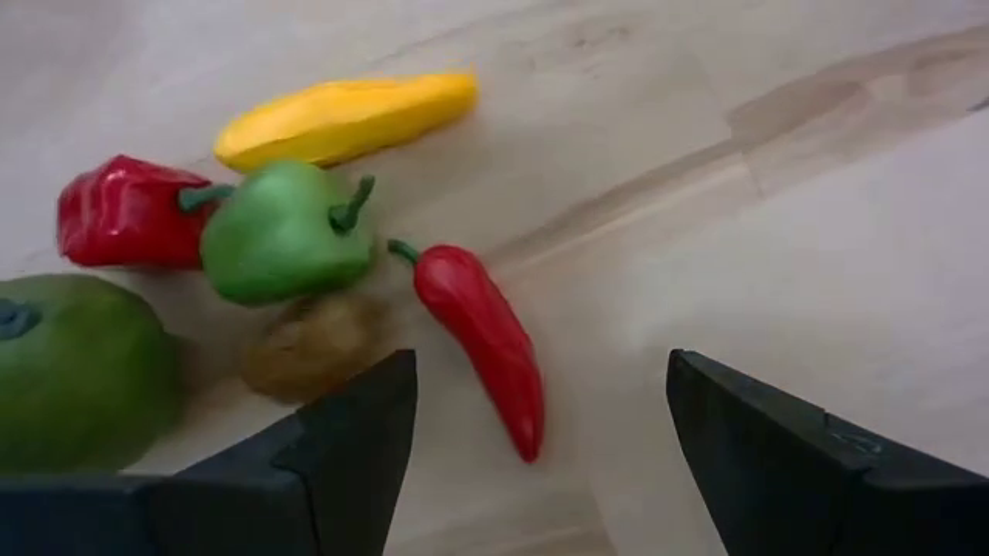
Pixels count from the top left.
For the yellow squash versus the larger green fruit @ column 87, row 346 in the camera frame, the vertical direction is up.
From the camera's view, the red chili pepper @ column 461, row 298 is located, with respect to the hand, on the left.
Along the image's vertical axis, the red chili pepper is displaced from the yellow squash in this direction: down.
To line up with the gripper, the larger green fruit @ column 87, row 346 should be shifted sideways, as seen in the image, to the right.
